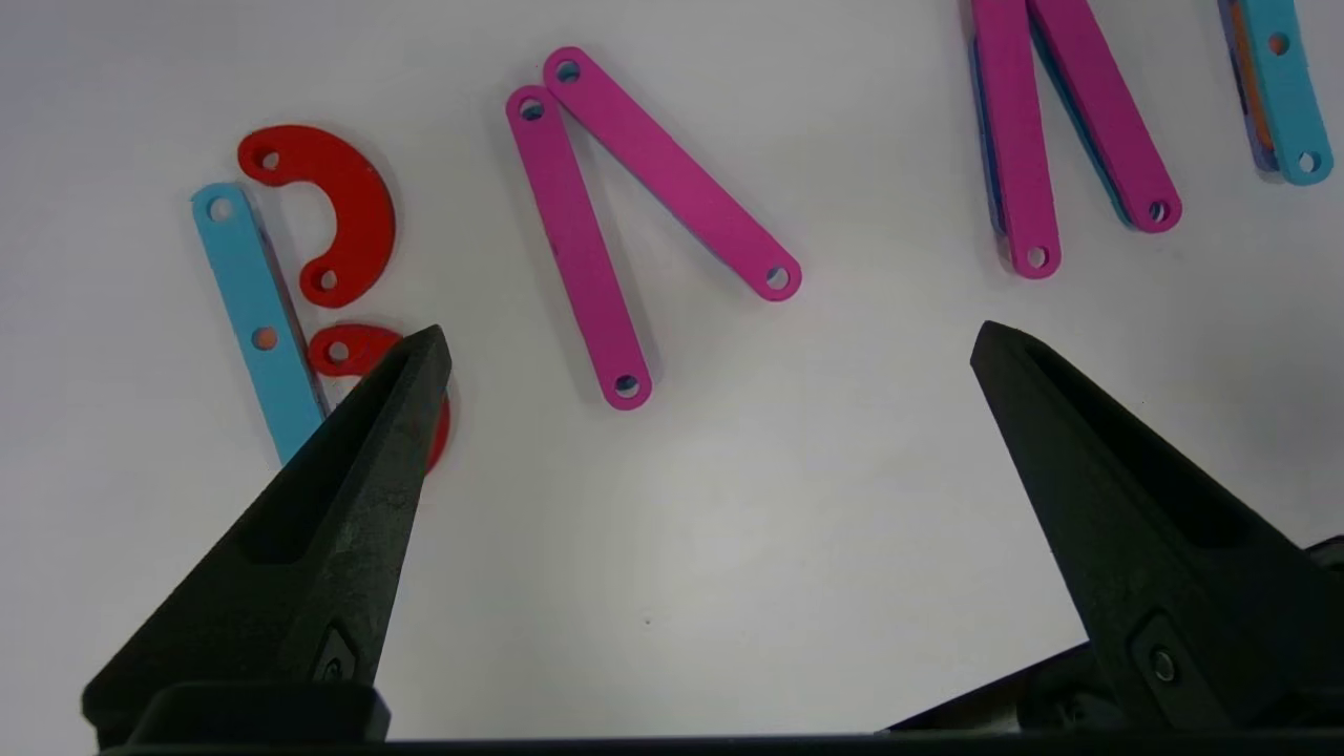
**Could you tell me how long the pink bar at (539,134) is in the real world?
(1) 25.1 centimeters
(2) 13.2 centimeters**
2

**Determine whether the pink bar at (539,134) is narrower than 1 centimeter.
(1) Yes
(2) No**
2

**How far is the pink bar at (539,134) from where the picture was taken?
(1) 37.7 centimeters
(2) 54.2 centimeters
(3) 26.2 centimeters**
3

